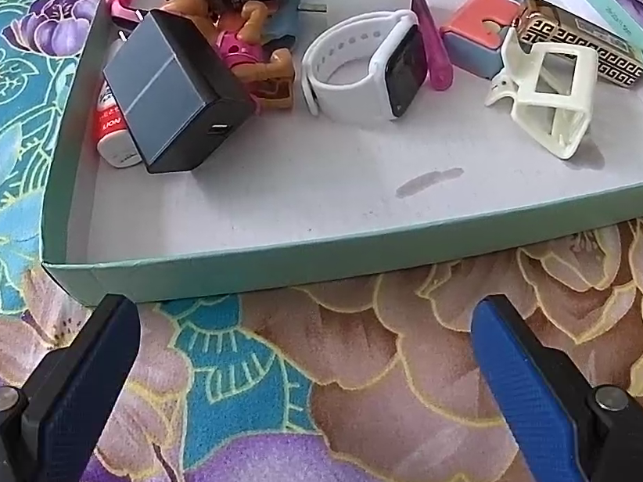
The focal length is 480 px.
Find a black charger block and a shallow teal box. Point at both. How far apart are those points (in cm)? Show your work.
Black charger block: at (176, 96), depth ≈ 16.3 cm
Shallow teal box: at (383, 253), depth ≈ 15.2 cm
Offset in the image plane ≈ 8.8 cm
Depth offset = 16.3 - 15.2 = 1.1 cm
Straight-line distance = √(offset in the image plane² + depth offset²) = √(8.8² + 1.1²) = 8.9 cm
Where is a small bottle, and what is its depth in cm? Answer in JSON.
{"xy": [109, 131], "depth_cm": 18.4}
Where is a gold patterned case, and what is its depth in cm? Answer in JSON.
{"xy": [619, 59], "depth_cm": 20.8}
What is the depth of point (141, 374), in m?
0.144
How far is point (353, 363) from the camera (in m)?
0.146
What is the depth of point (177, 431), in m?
0.132
